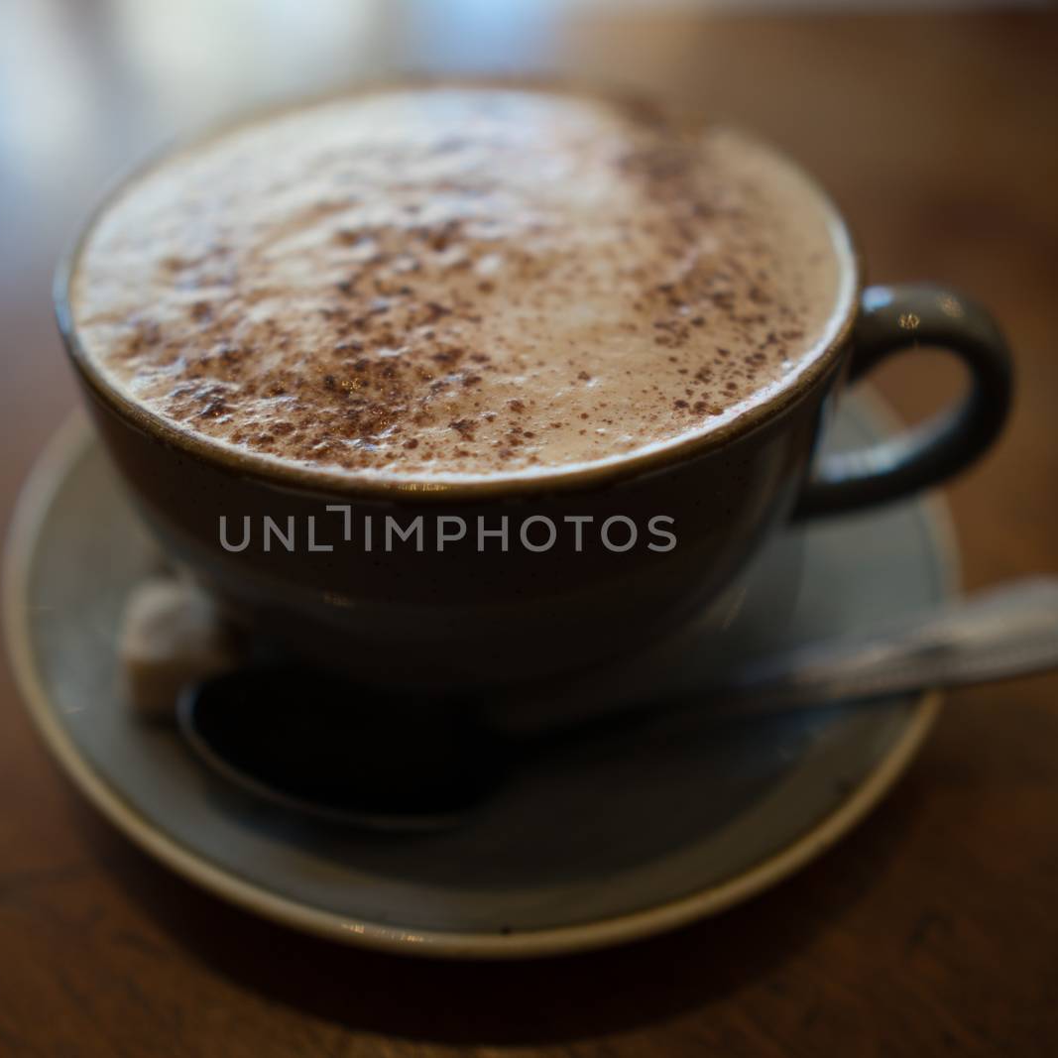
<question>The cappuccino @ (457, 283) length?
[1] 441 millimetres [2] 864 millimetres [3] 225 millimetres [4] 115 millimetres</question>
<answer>4</answer>
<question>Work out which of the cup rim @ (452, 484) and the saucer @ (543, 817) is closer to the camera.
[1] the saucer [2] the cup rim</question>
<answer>2</answer>
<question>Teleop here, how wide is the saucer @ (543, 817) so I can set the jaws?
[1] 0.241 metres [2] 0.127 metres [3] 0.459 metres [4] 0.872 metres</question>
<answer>2</answer>
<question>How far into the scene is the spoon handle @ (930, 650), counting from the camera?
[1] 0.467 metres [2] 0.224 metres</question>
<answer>2</answer>
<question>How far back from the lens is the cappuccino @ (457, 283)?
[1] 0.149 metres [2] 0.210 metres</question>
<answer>2</answer>
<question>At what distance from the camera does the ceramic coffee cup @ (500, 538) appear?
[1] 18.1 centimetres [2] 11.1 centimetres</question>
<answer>1</answer>
